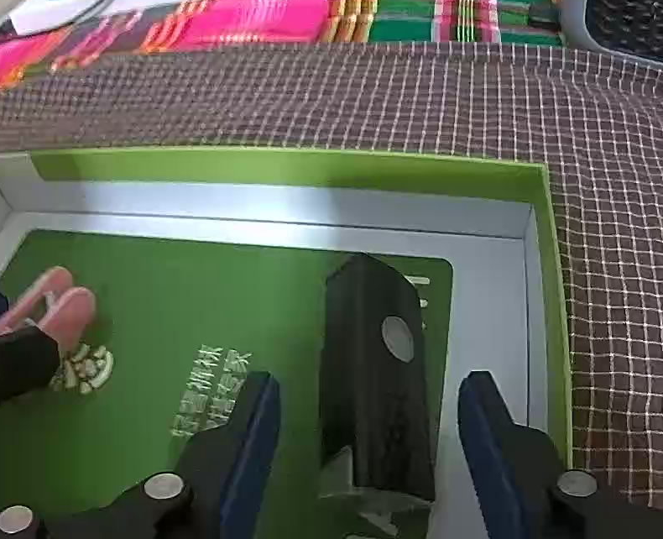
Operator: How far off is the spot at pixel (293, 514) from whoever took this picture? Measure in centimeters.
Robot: 12.5
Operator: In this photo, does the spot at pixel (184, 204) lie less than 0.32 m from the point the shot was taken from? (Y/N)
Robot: Y.
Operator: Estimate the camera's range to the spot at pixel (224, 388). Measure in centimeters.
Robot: 15.0
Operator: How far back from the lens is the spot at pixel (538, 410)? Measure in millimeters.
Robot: 120
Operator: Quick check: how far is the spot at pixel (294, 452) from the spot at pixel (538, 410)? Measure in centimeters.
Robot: 6.6
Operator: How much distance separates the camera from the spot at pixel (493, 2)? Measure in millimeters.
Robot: 286
